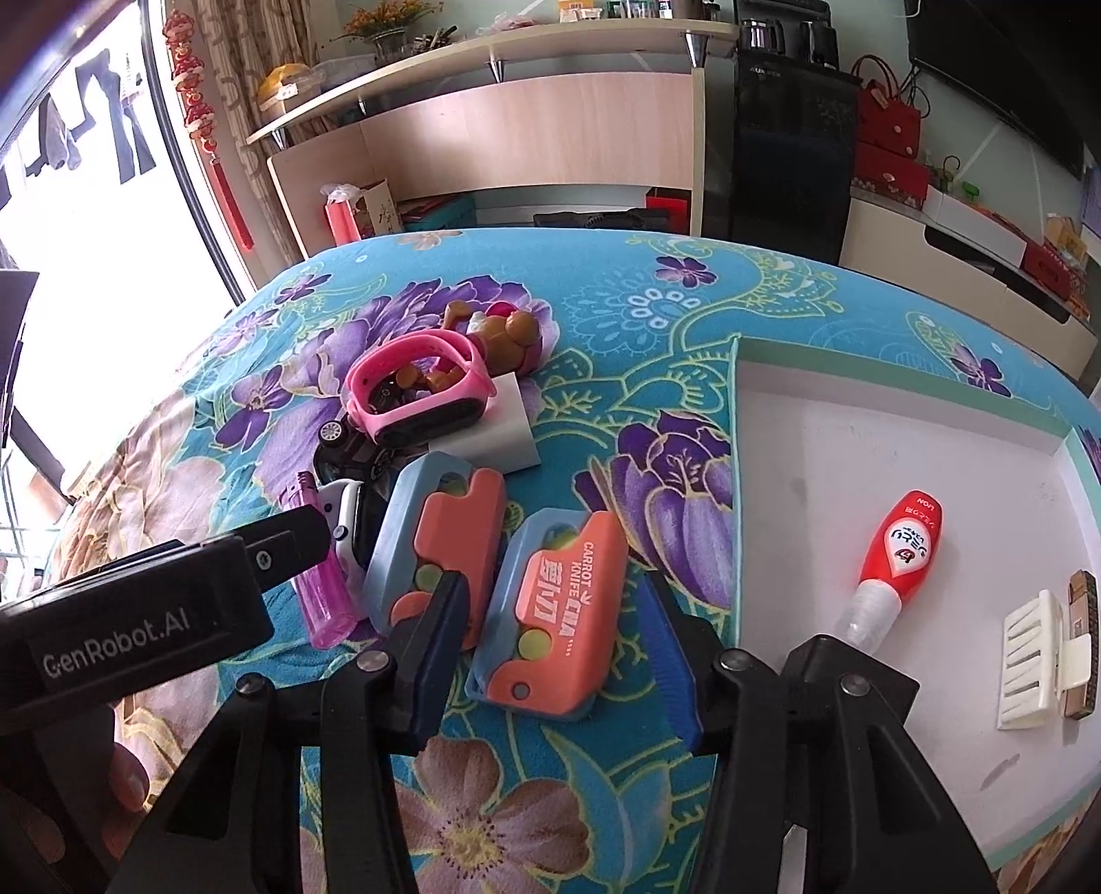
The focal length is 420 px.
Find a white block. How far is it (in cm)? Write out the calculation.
Pixel: (499, 442)
Edge pixels: (429, 446), (526, 418)
Span in the image = √((526 - 429)² + (446 - 418)²) = 101 px
Physical span ≈ 4.1 cm
Distance from the camera = focal length × physical span / span in the image = 420 × 4.1 / 101 = 17.0 cm
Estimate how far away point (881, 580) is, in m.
0.11
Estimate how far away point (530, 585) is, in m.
0.13
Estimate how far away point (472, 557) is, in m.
0.14
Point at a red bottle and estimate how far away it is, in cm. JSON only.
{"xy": [903, 544], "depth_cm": 11.0}
